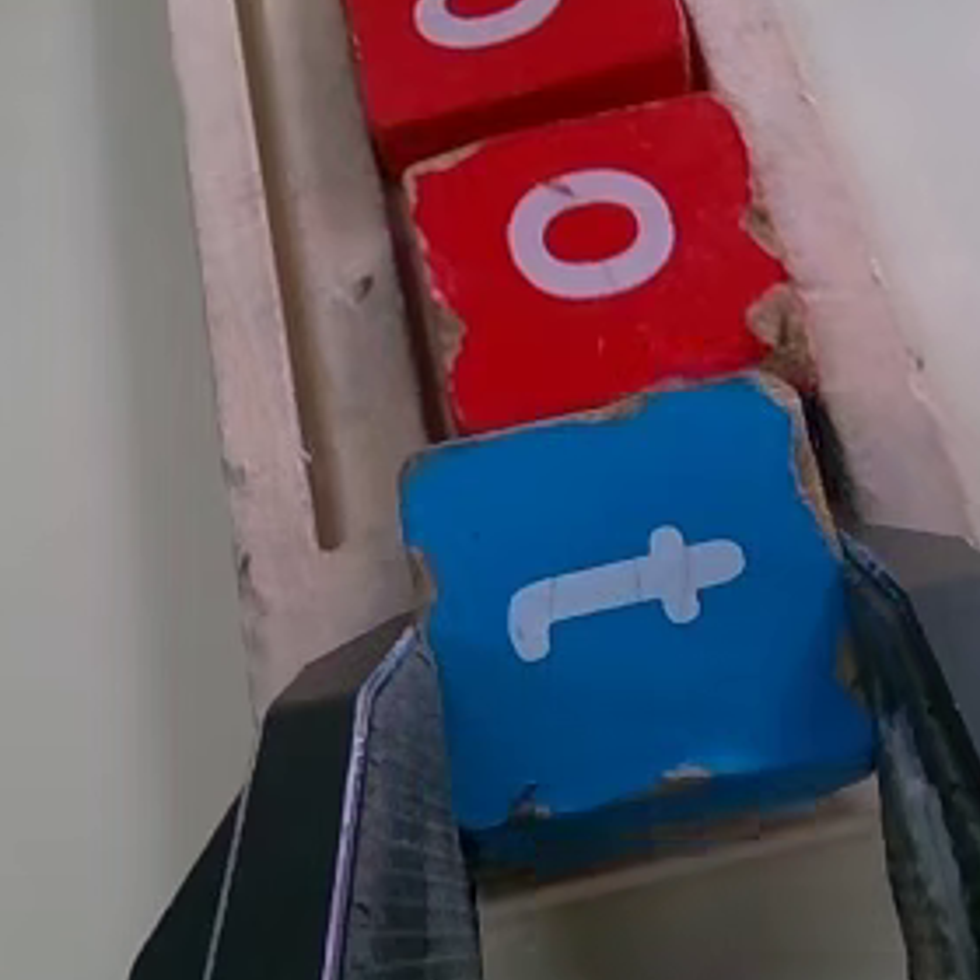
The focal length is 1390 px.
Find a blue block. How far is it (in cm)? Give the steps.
Pixel: (624, 561)
Endpoints: (582, 419), (681, 816)
Size in the image = sqrt((681 - 582)**2 + (816 - 419)**2) = 409 px
Real size ~ 3.0 cm
Distance from the camera = focal length * real size / size in the image = 1390 * 3.0 / 409 = 10.2 cm
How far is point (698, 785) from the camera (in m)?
0.093
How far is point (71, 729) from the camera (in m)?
0.128
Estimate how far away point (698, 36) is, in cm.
13.2
